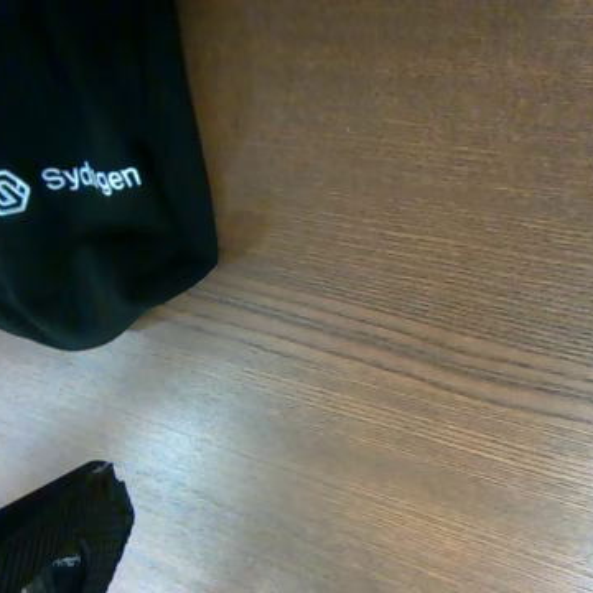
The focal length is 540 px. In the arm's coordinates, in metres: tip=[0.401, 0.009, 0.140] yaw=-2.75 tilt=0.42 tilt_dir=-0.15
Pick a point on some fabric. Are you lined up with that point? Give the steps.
Fabric: at (33, 88)
Spot straight below the gripper: (496, 306)
Gap right in the picture: about -0.212 m
Gap up in the picture: about 0.095 m
Picture right, in the arm's axes = (cos(yaw), sin(yaw)) = (cos(-2.75), sin(-2.75)) = (-0.924, -0.382)
Picture up, in the arm's axes = (-sin(yaw), cos(yaw)) = (0.382, -0.924)
Move = gap right * picture right + gap up * picture up = -0.212 * (-0.924, -0.382) + 0.095 * (0.382, -0.924) = (0.232, -0.007) m
Goal = tip + move = (0.401, 0.009) + (0.232, -0.007) = (0.633, 0.002) m
Distance to move = sqrt(0.232^2 + (-0.007)^2) = 0.232 m
Lined up (within 0.02 m)? 0.232 >= 0.02, so no
